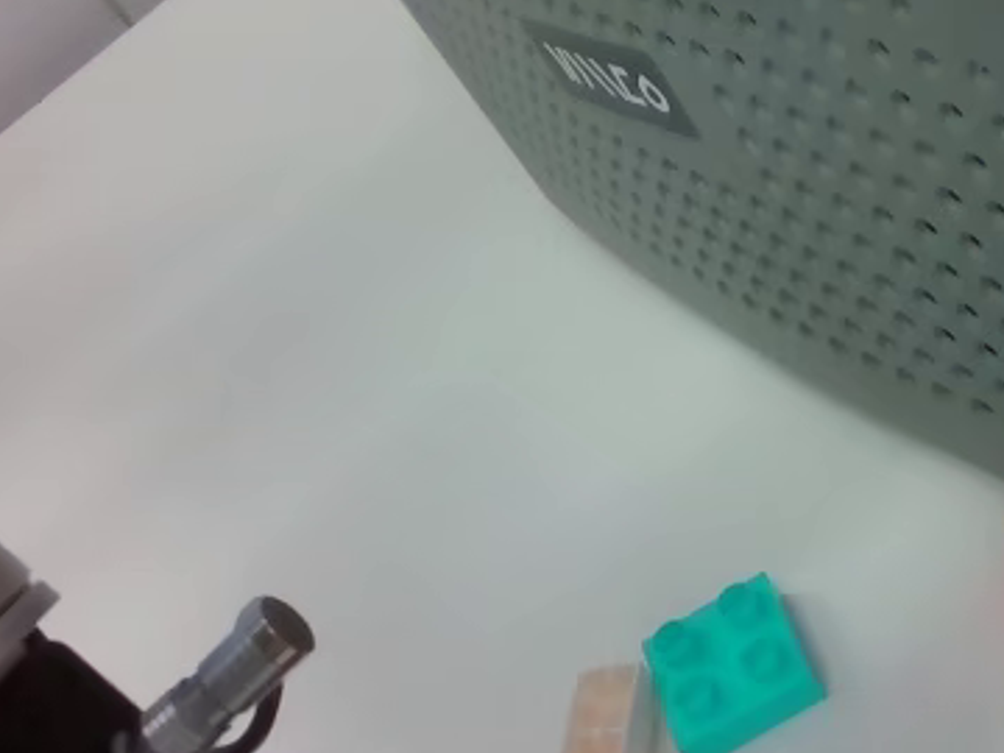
Question: The teal studded plastic brick located at x=732, y=667 width?
Options: 65 mm | 133 mm | 32 mm | 272 mm
Answer: 32 mm

Question: Next, the distance between the teal studded plastic brick located at x=732, y=667 and the small cream-coloured block located at x=606, y=751.
Options: 51 mm | 32 mm
Answer: 32 mm

Question: From where this photo was taken, how far away is the small cream-coloured block located at x=606, y=751?
Options: 493 mm | 250 mm | 351 mm | 692 mm
Answer: 351 mm

